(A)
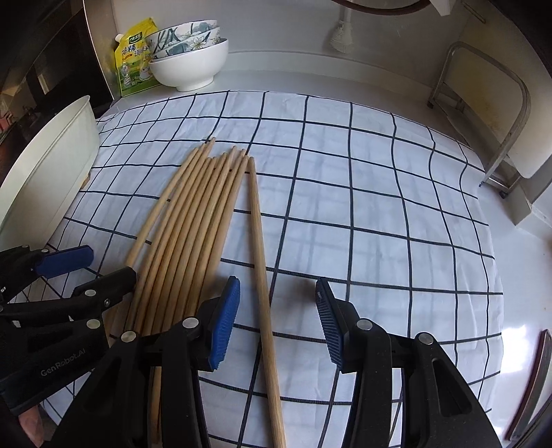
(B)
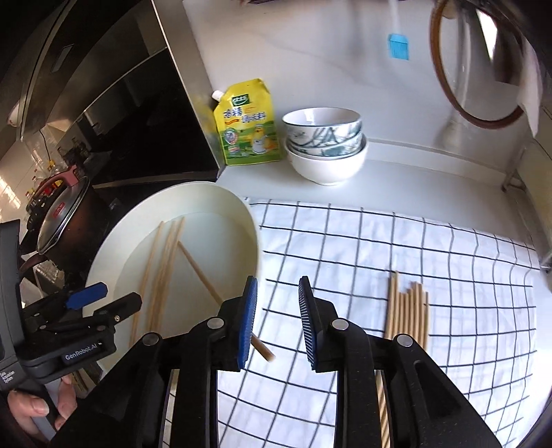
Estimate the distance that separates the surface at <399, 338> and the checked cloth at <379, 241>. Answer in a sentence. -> The surface at <399, 338> and the checked cloth at <379, 241> sit about 22 cm from each other.
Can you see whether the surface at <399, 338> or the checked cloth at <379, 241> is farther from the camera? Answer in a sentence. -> Of the surface at <399, 338> and the checked cloth at <379, 241>, the one with the larger depth is the checked cloth at <379, 241>.
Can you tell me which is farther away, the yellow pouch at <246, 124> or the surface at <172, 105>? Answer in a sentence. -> Given the yellow pouch at <246, 124> and the surface at <172, 105>, the farther one from the lens is the yellow pouch at <246, 124>.
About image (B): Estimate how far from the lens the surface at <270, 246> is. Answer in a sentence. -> Relative to the camera, the surface at <270, 246> sits at a depth of 30 cm.
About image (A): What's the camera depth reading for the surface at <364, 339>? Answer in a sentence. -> Seen from the camera, the surface at <364, 339> lies at a depth of 7 cm.
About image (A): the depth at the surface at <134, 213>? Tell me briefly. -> The surface at <134, 213> sits 15 cm from the camera.
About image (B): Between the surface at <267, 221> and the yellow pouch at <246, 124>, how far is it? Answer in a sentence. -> A straight line from the yellow pouch at <246, 124> to the surface at <267, 221> would be 21 cm long.
